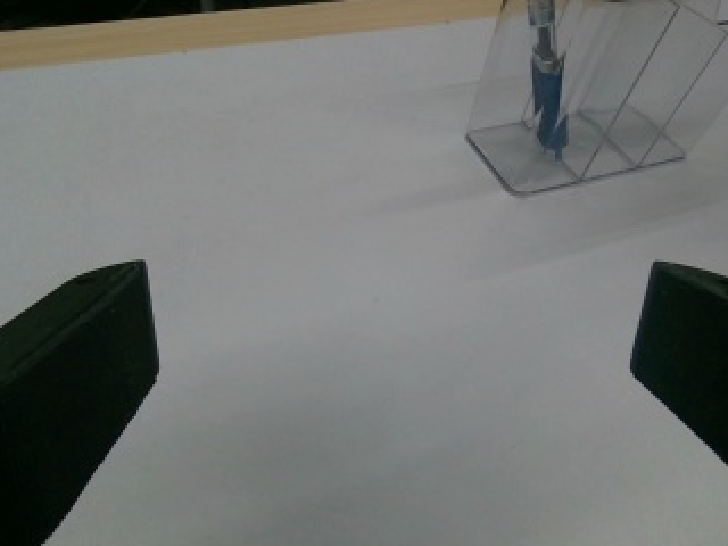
(1) How far from the camera would you say the spot at pixel (576, 96) is (cm)?
Solution: 22.3 centimeters
(2) For this image, determine the depth of the spot at pixel (14, 249). (Unit: cm)
Solution: 21.6 centimeters
(3) The spot at pixel (578, 230) or the spot at pixel (133, 456), which one's closer?
Solution: the spot at pixel (133, 456)
(4) I'd like the distance from the camera to the spot at pixel (599, 431). (Unit: cm)
Solution: 18.5 centimeters
(5) what is distance between the spot at pixel (301, 183) and the spot at pixel (578, 230)
(Unit: cm)
Solution: 14.4 centimeters
(6) Could you estimate how far the spot at pixel (301, 183) is from the camera (cm)?
Solution: 25.7 centimeters
(7) What's the as-the-crow-flies distance from the spot at pixel (599, 431) to the spot at pixel (665, 69) (cm)?
Solution: 16.6 centimeters
(8) How far off is the spot at pixel (665, 69) from whoever took this picture (cm)?
Solution: 22.6 centimeters
